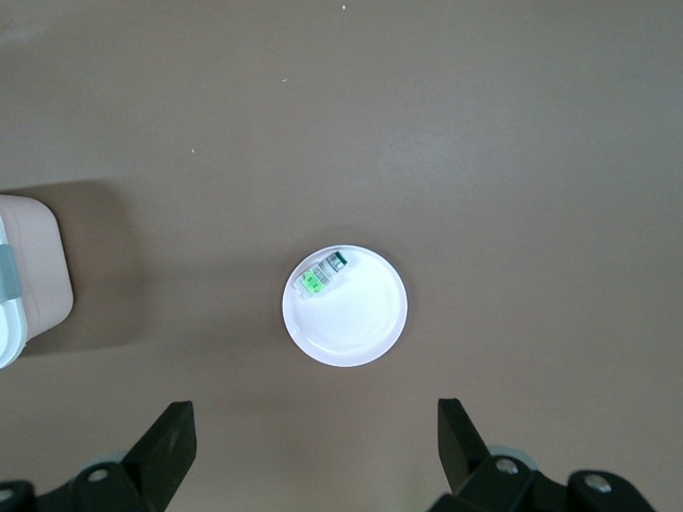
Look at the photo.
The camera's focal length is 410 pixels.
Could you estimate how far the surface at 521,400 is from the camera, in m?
Depth: 0.641 m.
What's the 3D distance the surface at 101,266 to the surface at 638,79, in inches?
About 32.5 in.
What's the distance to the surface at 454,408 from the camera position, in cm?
About 13.9 cm.
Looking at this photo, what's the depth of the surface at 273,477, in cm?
Roughly 66.8 cm.
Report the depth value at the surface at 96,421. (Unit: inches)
Maybe 26.0 in.
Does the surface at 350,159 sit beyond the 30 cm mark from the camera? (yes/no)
yes
